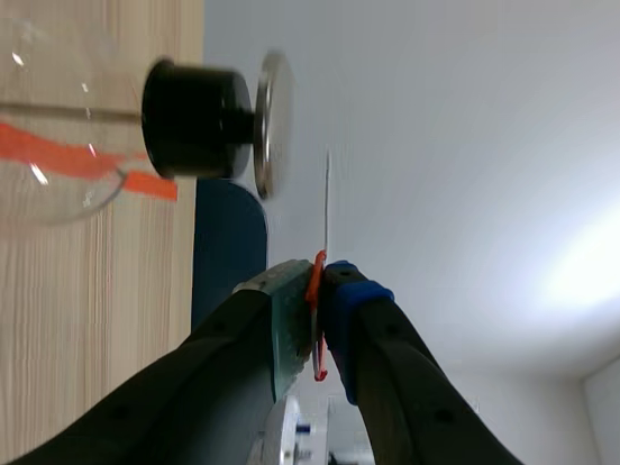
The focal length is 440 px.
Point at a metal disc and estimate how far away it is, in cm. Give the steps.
Pixel: (272, 112)
Opposite edges: (268, 197), (276, 52)
Span in the image = √((276 - 268)² + (197 - 52)²) = 145 px
Actual span ≈ 4.5 cm
Depth = focal length × actual span / span in the image = 440 × 4.5 / 145 = 13.7 cm
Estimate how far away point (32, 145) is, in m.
0.24
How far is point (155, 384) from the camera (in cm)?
6.9
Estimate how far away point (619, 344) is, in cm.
224.1
